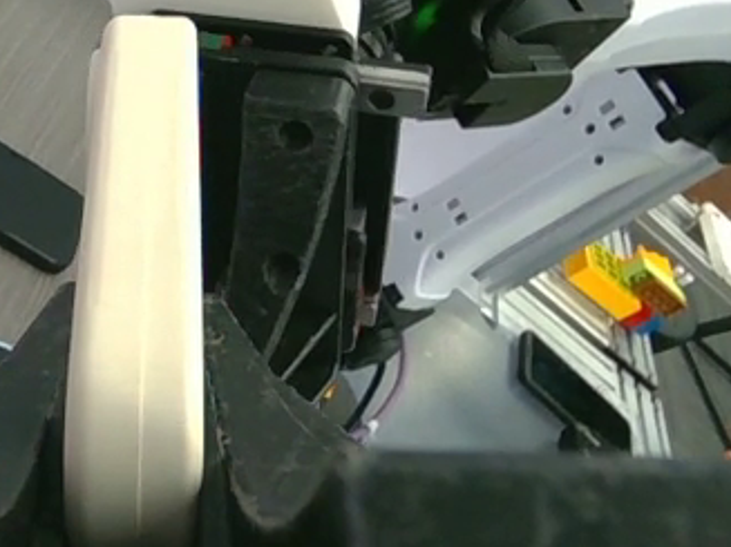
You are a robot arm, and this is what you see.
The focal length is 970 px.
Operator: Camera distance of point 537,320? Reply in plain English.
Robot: Looking through the camera, point 537,320 is about 109.5 cm away.
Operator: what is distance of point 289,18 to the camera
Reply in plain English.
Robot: The camera depth at point 289,18 is 21.5 cm.
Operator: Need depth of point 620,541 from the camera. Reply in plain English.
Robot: The estimated depth of point 620,541 from the camera is 3.6 cm.
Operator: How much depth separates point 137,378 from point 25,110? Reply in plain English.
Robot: How much farther point 25,110 is than point 137,378 from the camera: 60.1 cm.
